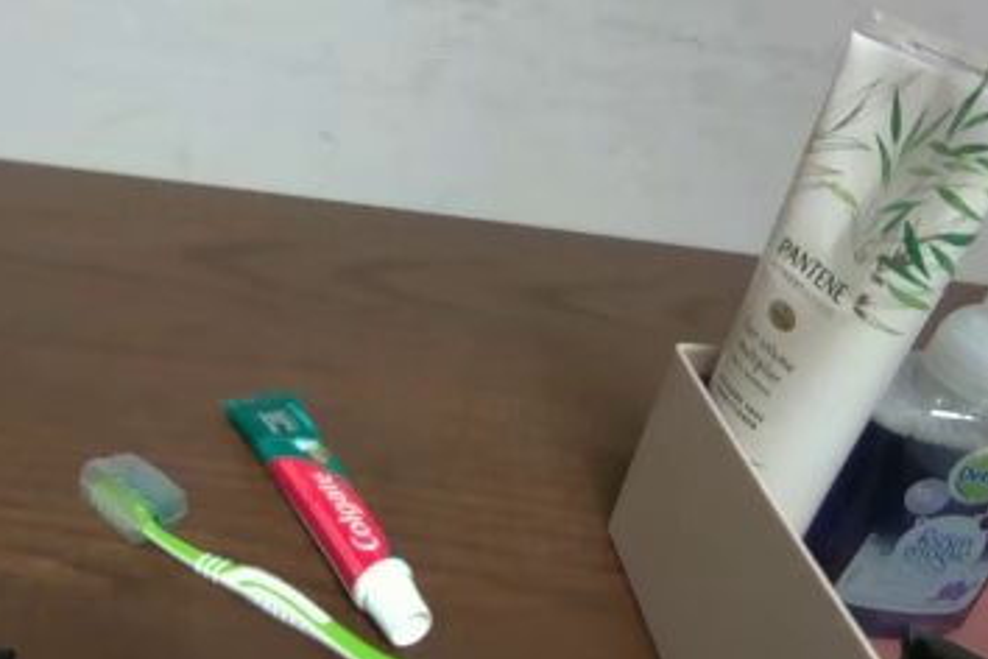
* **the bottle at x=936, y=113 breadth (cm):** 5.3
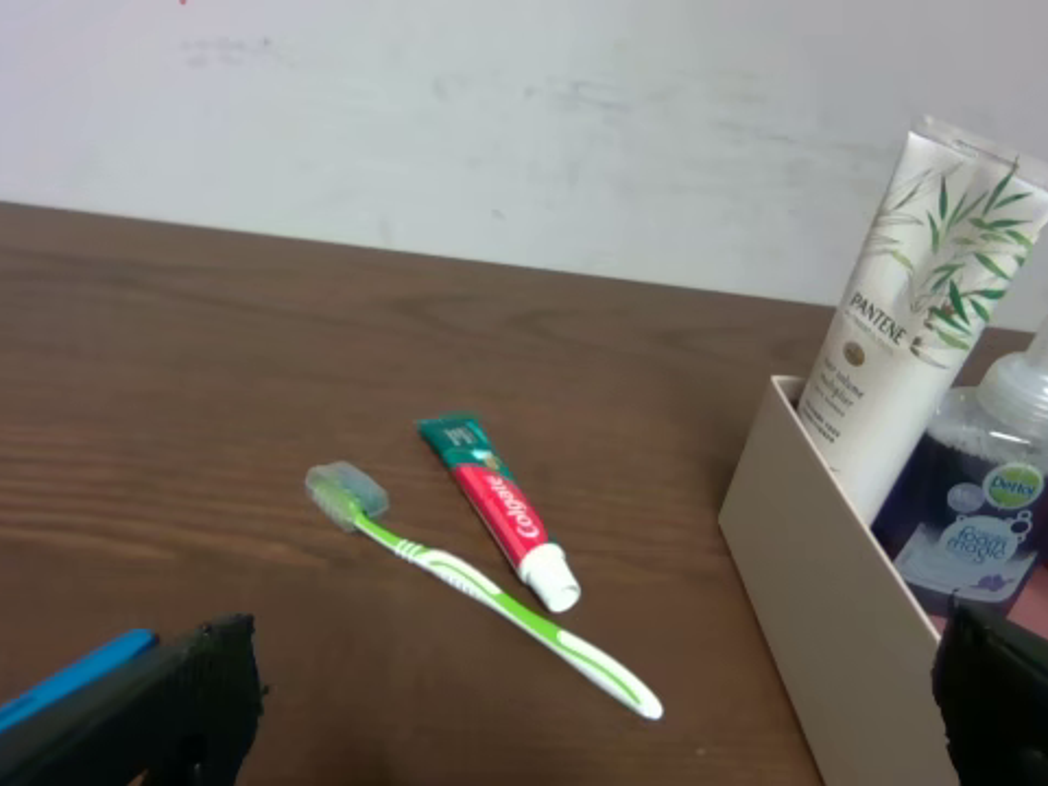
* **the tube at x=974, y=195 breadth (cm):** 5.2
